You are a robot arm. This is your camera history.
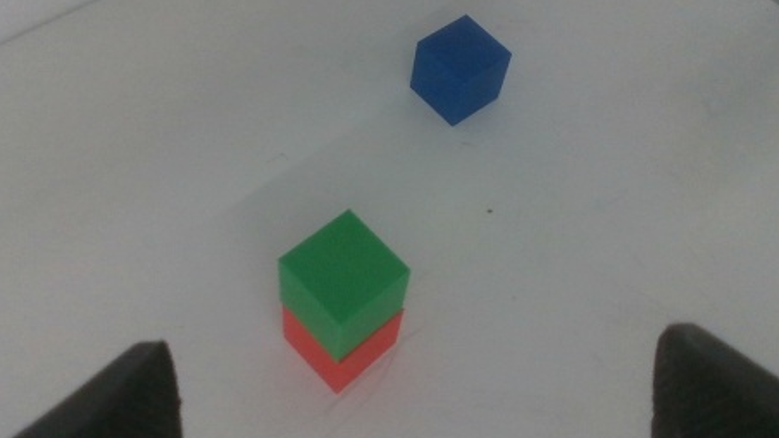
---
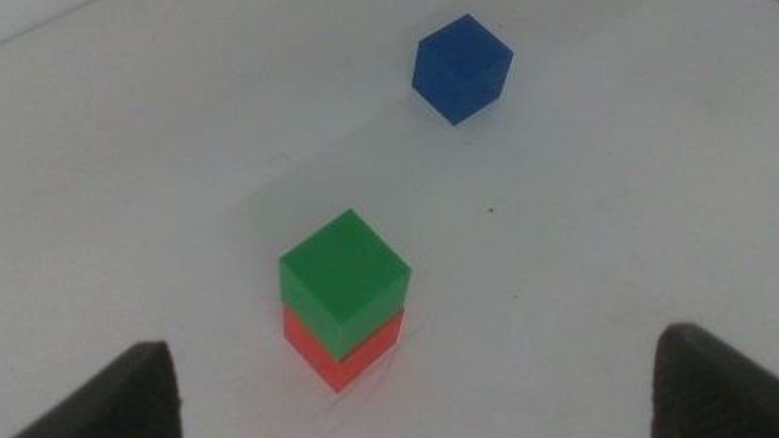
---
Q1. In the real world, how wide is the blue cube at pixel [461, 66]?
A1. Edge to edge, the blue cube at pixel [461, 66] spans 7.2 cm.

